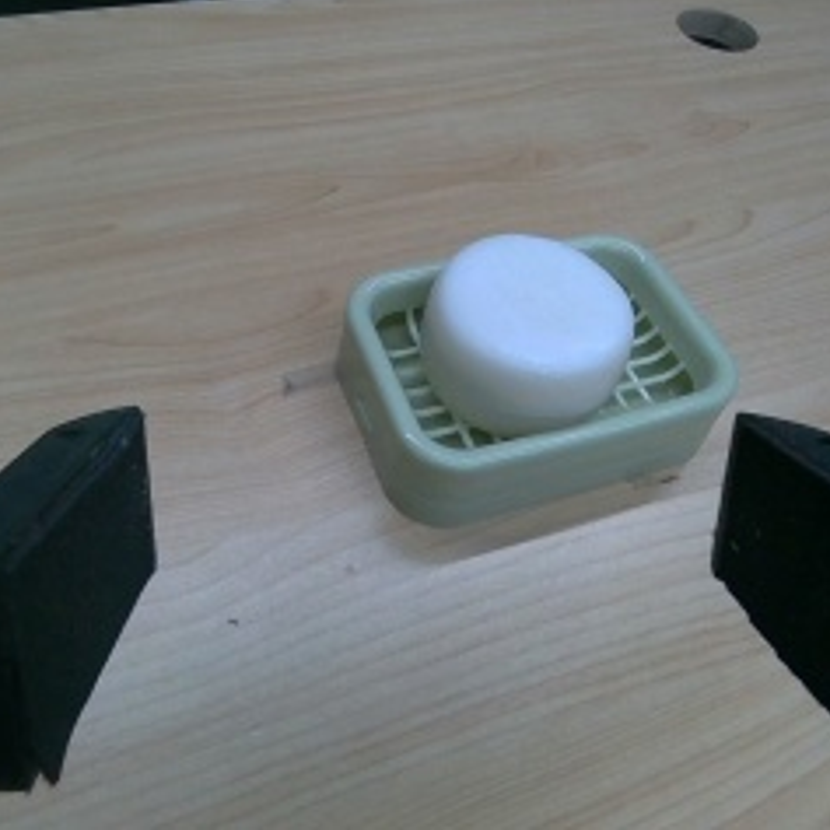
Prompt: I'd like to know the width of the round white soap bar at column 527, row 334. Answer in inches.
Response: That'd be about 2.5 in.

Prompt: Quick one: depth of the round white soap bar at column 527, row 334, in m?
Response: Estimated at 0.227 m.

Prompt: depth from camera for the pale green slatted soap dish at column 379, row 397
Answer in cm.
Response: Depth: 23.7 cm.

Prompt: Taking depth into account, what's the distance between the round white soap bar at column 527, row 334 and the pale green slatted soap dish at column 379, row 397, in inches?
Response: That's roughly 1.9 in.

